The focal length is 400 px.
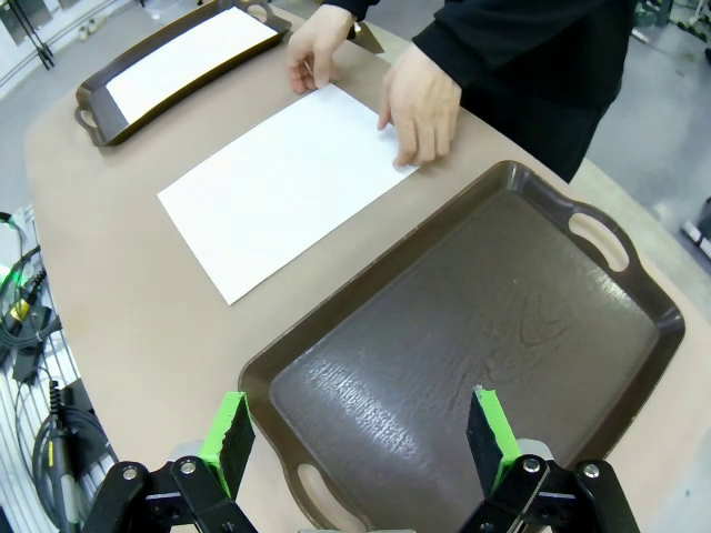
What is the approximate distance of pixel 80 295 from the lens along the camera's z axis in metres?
0.495

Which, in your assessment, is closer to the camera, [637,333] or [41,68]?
[637,333]

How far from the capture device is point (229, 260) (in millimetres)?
461

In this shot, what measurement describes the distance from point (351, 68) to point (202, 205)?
0.312 m

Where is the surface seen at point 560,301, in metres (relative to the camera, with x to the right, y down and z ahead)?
(0.207, 0.021, 0.360)

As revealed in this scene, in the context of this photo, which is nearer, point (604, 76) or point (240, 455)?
point (240, 455)

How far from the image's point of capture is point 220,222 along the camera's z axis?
19.26 inches

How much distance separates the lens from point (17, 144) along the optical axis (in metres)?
2.033

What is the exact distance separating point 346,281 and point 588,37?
1.554 feet

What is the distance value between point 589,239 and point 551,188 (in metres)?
0.069

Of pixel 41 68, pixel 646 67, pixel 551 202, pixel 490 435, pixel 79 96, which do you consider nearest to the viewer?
pixel 490 435

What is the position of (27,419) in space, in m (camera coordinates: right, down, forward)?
(-0.517, 0.224, 0.476)

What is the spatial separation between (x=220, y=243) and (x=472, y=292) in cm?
29.7

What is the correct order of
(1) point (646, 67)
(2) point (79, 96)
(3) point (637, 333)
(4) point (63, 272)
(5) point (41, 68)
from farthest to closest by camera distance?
(5) point (41, 68), (1) point (646, 67), (2) point (79, 96), (4) point (63, 272), (3) point (637, 333)

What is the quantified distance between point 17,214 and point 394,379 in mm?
846

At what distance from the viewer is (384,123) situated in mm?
455

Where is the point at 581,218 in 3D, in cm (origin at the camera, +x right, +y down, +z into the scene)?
(25.5, -6.8, 39.1)

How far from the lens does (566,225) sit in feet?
1.283

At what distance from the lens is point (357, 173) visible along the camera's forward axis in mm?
476

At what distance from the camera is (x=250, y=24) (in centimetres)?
64.8

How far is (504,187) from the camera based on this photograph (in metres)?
0.424

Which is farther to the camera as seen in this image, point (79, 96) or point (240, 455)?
point (79, 96)

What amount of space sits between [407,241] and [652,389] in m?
0.287
